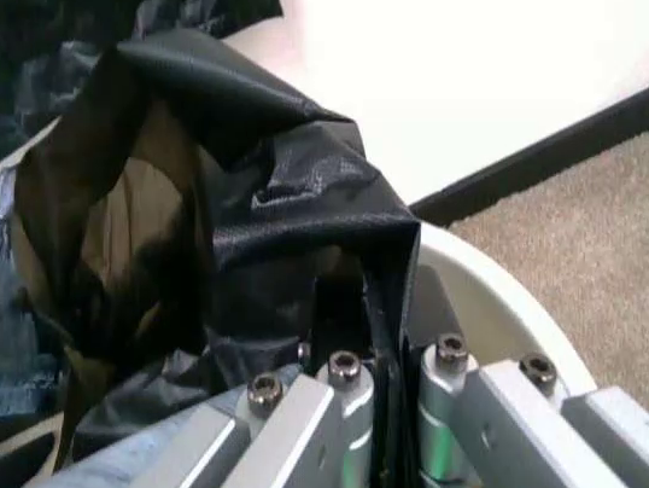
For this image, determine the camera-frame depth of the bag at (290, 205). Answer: 11.8cm
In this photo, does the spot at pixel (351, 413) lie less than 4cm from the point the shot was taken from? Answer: no
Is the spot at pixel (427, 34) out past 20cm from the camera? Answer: yes
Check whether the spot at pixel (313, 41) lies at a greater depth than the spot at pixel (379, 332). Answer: yes
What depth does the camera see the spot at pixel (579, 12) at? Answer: 42.2cm
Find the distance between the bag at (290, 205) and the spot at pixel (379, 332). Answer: 3.9cm
